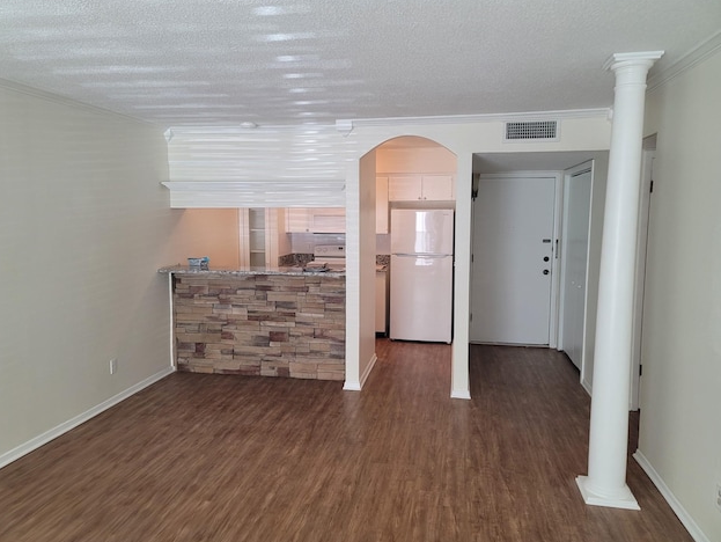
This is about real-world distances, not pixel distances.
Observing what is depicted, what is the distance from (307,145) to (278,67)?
5.64 ft

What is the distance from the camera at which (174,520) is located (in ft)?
8.09

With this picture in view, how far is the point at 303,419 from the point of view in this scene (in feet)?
12.2

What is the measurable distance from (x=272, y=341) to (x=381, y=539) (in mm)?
2630

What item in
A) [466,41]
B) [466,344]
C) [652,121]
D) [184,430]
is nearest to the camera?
[466,41]

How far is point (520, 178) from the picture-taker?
5.64 meters

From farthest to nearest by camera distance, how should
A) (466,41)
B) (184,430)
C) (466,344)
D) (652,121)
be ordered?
(466,344) → (184,430) → (652,121) → (466,41)

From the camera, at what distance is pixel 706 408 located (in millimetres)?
2246

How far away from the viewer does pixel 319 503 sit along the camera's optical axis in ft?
8.62

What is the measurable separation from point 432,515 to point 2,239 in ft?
9.59

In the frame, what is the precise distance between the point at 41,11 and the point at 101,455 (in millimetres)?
2531

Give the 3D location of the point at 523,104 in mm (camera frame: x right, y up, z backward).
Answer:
(1180, 1200, -3563)

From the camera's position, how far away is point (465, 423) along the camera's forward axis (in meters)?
3.67

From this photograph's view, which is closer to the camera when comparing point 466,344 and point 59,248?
point 59,248

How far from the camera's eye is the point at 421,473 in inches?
116

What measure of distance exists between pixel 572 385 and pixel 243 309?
3144 mm

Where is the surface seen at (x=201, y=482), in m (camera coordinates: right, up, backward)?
(-0.91, -1.21, -2.82)

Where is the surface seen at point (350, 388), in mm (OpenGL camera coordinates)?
(-92, -1040, -4353)

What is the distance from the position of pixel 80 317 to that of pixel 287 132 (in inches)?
90.4

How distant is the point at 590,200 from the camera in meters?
4.38

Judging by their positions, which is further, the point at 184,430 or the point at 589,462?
the point at 184,430

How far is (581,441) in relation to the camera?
3.36 metres
